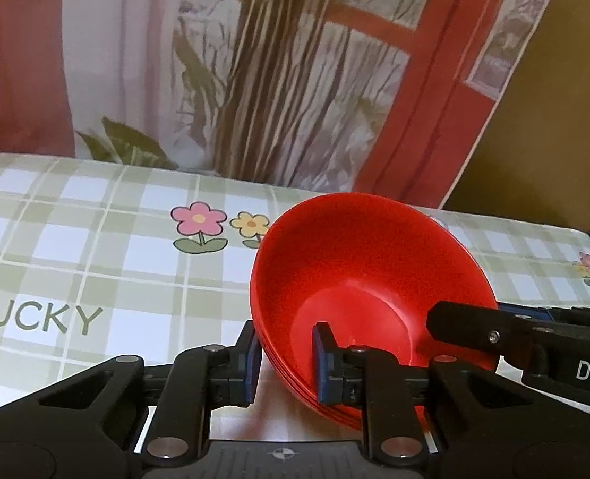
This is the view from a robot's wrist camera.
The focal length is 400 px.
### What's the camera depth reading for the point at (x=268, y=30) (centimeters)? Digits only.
26

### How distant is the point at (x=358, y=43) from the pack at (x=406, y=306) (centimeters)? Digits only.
not found

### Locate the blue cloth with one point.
not in frame

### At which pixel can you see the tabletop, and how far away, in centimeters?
(x=25, y=260), 21 centimeters

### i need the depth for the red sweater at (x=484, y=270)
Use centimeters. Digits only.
not in view

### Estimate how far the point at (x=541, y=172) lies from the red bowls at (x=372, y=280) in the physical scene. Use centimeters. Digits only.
31

